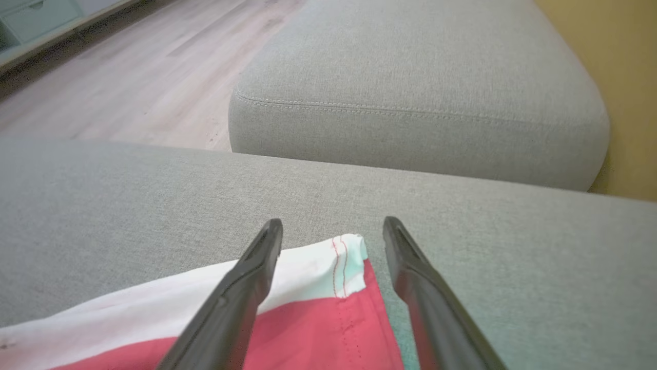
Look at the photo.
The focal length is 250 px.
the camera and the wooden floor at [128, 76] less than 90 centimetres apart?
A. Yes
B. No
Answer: B
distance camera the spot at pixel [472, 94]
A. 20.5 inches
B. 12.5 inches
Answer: B
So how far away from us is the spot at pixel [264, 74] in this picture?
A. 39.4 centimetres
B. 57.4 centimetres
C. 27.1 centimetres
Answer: A
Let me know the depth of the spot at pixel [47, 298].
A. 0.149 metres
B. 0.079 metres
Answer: A
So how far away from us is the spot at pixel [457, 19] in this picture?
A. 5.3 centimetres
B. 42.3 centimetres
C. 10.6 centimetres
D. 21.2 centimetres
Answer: B
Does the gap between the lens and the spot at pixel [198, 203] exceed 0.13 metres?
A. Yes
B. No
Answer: A
